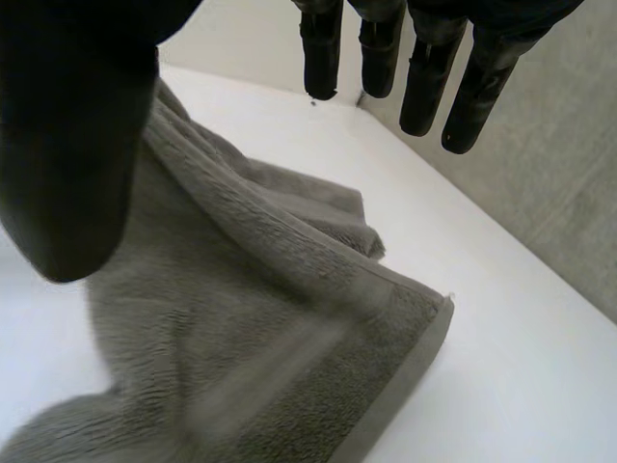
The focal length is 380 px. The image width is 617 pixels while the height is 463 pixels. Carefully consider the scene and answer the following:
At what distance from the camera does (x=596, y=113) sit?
1.869ft

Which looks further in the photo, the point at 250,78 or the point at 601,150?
the point at 250,78

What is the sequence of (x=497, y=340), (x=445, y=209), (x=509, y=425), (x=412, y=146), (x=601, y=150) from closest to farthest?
(x=509, y=425), (x=497, y=340), (x=601, y=150), (x=445, y=209), (x=412, y=146)

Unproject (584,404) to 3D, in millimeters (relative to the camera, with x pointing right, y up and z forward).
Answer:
(309, -195, 415)

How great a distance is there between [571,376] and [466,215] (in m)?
0.315

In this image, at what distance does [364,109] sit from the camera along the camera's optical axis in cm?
100.7

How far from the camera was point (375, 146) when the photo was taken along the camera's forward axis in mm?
827

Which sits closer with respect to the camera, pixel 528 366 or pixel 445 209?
pixel 528 366

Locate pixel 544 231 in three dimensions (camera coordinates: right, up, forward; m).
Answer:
(0.402, -0.006, 0.633)

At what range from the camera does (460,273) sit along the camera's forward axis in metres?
0.543

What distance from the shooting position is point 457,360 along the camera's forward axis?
410mm

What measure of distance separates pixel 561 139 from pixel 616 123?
0.238ft

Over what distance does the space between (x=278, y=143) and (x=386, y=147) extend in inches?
10.71

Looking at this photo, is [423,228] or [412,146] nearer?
[423,228]

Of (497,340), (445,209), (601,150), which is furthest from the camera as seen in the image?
(445,209)

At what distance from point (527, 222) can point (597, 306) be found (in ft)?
0.541

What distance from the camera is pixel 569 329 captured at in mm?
511

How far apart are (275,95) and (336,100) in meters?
0.195

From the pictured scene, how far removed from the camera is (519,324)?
489mm

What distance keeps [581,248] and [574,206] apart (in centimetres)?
6.6

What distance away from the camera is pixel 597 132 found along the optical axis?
569mm

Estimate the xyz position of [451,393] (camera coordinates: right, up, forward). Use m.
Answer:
(0.146, -0.164, 0.375)

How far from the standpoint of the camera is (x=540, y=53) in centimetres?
63.6
